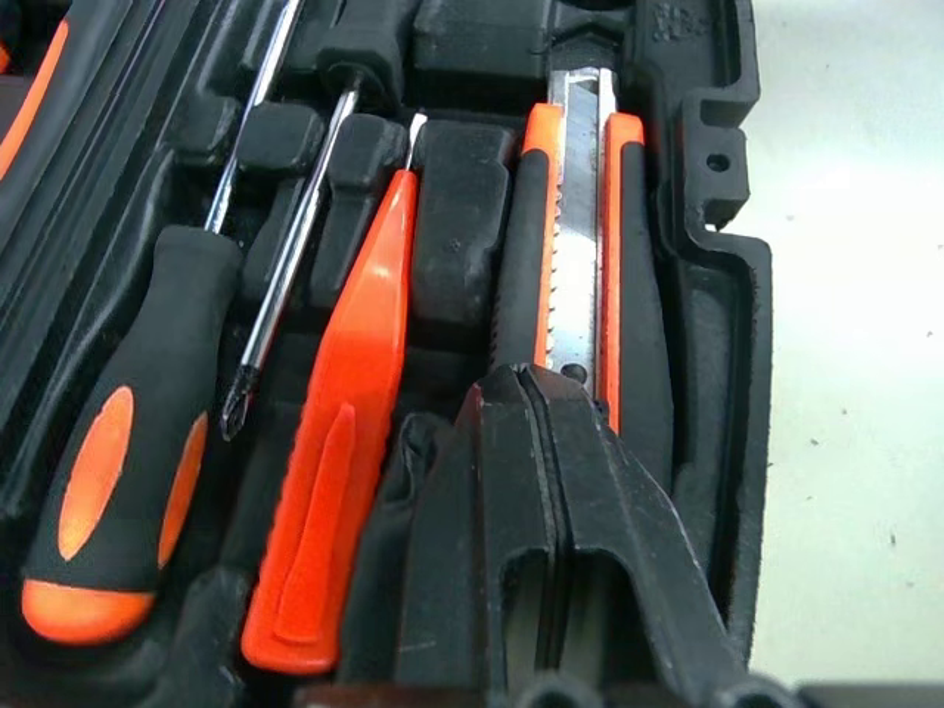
[request] Hey, how wide's the orange-black handled screwdriver near (120,487)?
[reply] Maybe 0.9 inches.
[request] Between the orange-black handled screwdriver near (120,487) and the orange-black utility knife, what's closest to the camera?
[reply] The orange-black handled screwdriver is closer.
[request] How long is the orange-black handled screwdriver near (120,487) from one end to the other?
[reply] I'd put the orange-black handled screwdriver near (120,487) at 4.2 inches.
